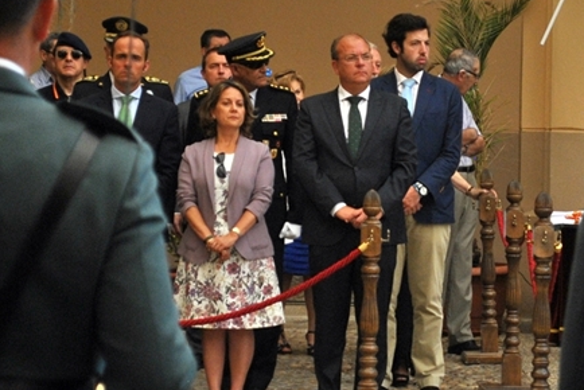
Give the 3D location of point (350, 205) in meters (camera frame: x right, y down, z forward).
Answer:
(0.30, 0.05, 16.17)

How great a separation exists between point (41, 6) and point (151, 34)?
26395 mm

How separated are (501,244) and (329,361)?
1080 centimetres

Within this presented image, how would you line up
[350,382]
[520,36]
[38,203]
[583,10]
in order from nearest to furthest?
[38,203]
[350,382]
[583,10]
[520,36]

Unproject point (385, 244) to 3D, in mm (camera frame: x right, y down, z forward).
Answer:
(478, 251, 16217)

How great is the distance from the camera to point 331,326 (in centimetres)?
1607

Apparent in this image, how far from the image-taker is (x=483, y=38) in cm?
2399

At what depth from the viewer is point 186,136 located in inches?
712

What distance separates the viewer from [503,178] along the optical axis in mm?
29441

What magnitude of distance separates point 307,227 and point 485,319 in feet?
12.9

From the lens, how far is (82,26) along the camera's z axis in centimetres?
3173

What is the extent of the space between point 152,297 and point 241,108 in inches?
433

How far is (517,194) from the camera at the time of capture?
18.0m

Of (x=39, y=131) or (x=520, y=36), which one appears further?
(x=520, y=36)

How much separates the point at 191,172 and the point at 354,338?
626 centimetres

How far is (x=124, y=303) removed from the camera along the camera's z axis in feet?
16.6

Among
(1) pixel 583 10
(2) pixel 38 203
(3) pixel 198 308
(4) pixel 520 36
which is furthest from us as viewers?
(4) pixel 520 36

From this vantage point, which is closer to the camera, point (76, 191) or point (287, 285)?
point (76, 191)

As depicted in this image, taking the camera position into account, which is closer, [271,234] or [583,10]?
[271,234]

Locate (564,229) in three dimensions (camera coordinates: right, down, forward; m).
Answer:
(1.78, 0.22, 20.70)

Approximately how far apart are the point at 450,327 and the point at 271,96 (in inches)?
115

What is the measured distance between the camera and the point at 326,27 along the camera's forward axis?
32.0 meters

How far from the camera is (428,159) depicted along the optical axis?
1812cm
